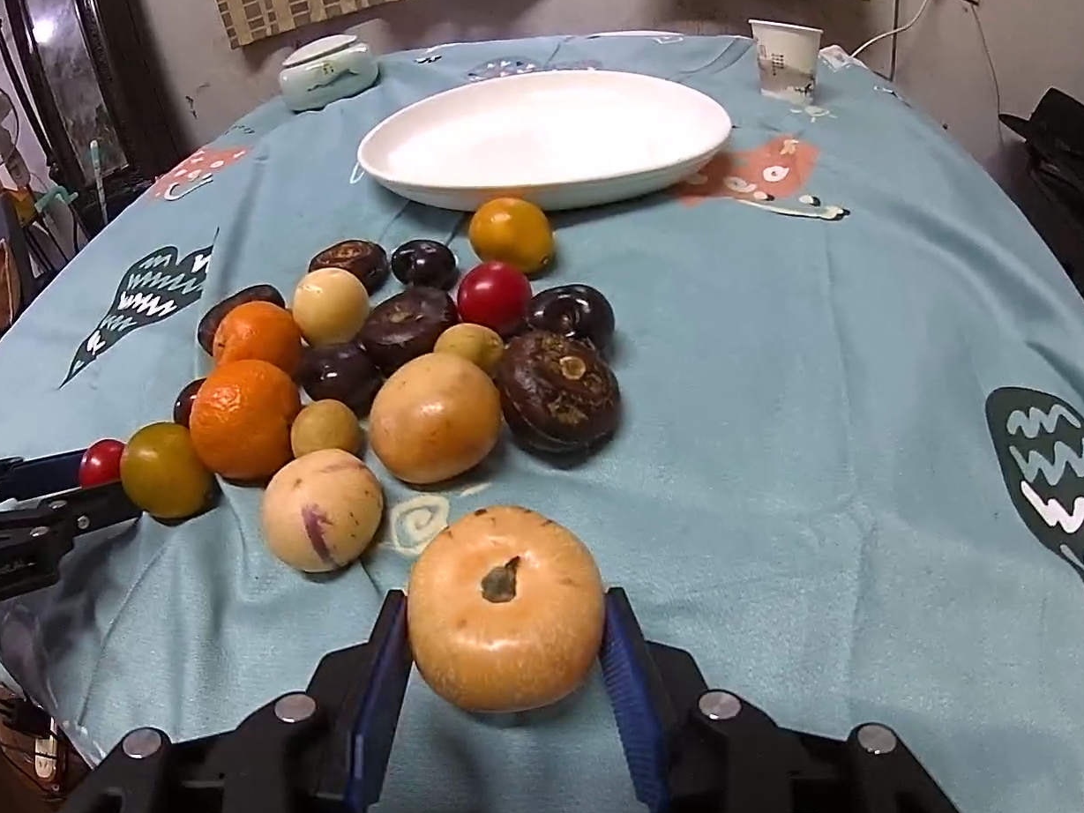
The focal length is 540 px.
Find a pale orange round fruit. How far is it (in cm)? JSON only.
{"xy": [506, 630], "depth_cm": 10.4}
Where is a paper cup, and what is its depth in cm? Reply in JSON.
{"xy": [784, 59], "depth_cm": 33.9}
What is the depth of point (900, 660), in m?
0.117
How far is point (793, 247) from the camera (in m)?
0.228
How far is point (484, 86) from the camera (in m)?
0.383
